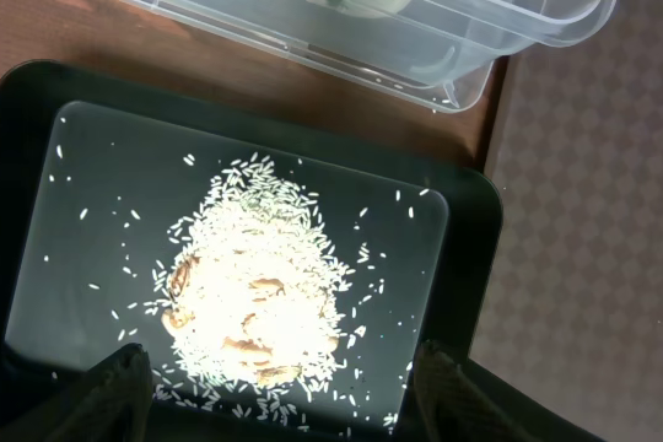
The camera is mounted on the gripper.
> How far would my fingertips travel in a straight line to get to the black tray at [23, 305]?
(A) 846 mm
(B) 206 mm
(C) 330 mm
(D) 528 mm
B
